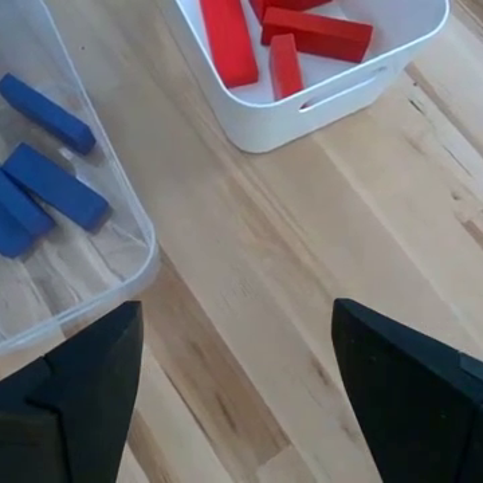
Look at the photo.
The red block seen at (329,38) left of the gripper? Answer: no
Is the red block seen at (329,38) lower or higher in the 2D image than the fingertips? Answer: The red block seen at (329,38) is higher in the 2D image.
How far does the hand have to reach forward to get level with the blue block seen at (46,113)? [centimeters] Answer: I'd say 22.0 centimeters.
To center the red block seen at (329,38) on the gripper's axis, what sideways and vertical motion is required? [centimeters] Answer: Go 7.8 centimeters to the right and 8.3 centimeters up.
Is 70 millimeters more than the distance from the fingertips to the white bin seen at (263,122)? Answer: no
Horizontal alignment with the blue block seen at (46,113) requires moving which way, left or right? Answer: The answer is left.
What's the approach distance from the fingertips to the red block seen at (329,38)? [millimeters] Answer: Roughly 240 millimeters.
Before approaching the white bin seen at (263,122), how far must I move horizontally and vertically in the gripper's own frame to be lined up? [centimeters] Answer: To center the white bin seen at (263,122) on the tool axis, the gripper moves 2.5 centimeters to the right and 3.2 centimeters up.
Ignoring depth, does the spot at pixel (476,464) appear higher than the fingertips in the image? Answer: No.
